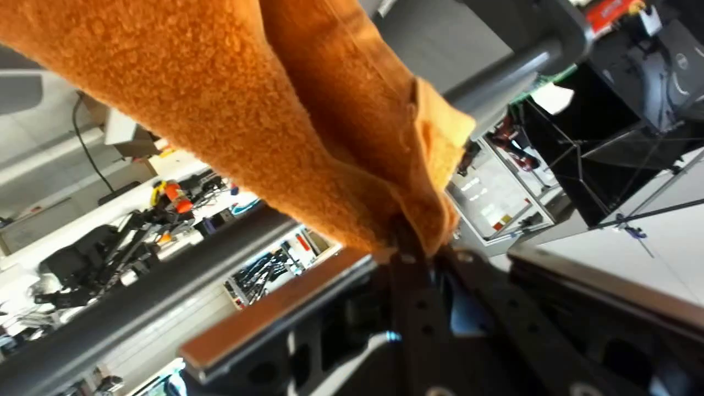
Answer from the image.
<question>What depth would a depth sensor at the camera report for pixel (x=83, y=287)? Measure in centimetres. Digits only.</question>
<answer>105.4</answer>
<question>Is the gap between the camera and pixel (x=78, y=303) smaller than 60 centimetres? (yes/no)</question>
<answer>no</answer>
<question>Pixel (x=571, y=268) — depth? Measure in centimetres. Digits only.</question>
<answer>11.2</answer>
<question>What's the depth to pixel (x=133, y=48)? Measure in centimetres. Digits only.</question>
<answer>14.4</answer>
